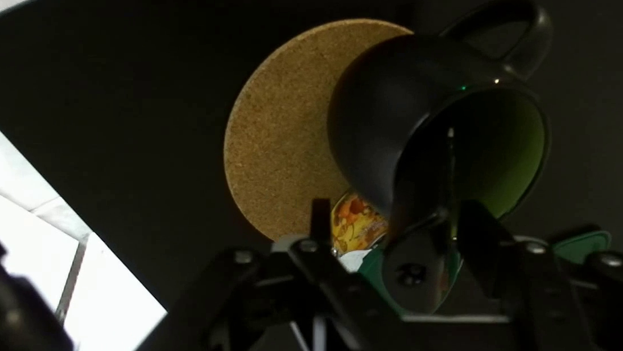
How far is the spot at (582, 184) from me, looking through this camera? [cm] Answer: The spot at (582, 184) sits about 40.8 cm away.
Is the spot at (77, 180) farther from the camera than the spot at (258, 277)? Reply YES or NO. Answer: YES
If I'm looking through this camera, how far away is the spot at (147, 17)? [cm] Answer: 23.4 cm or so.
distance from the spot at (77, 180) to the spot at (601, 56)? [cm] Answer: Approximately 40.4 cm.
